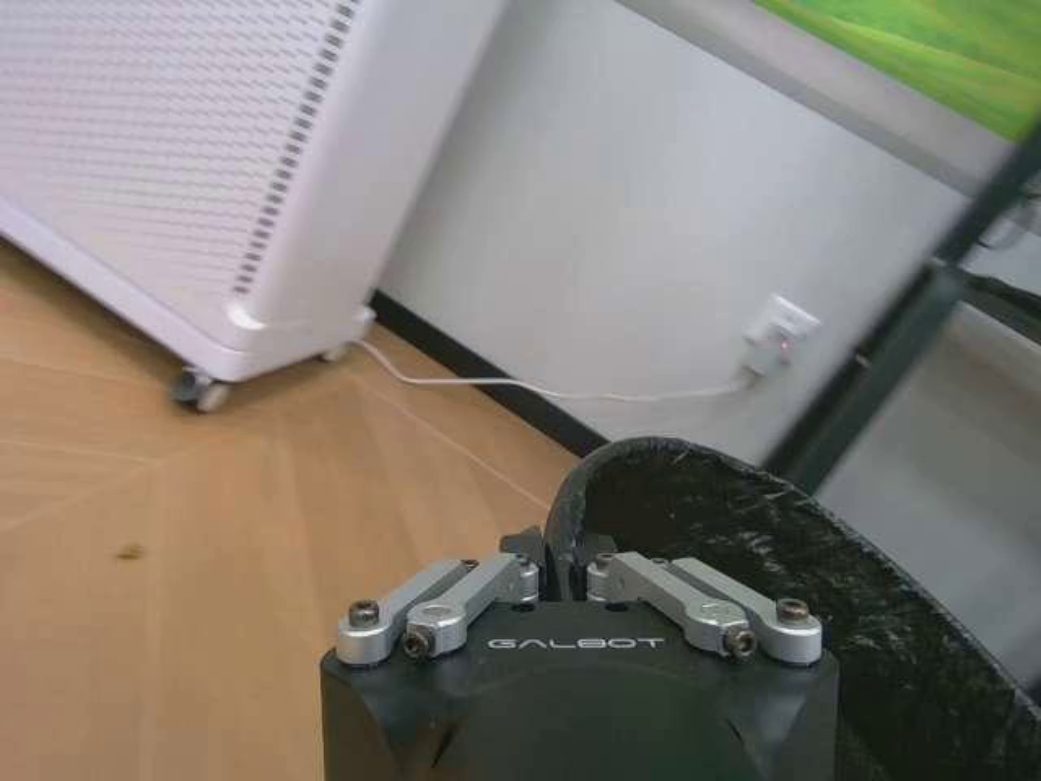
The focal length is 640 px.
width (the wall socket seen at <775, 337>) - 3.2 in
